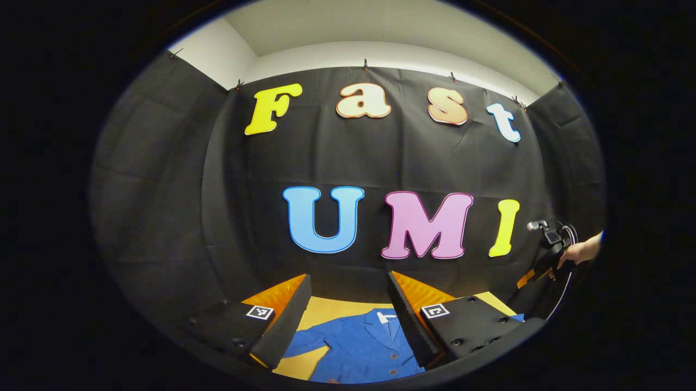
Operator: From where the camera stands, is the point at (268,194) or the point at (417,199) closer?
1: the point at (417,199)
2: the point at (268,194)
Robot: 1
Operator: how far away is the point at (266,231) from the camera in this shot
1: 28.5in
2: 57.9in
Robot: 1
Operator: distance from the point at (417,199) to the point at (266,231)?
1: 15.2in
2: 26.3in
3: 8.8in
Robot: 2
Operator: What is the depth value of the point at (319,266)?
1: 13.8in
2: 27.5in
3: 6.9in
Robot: 2
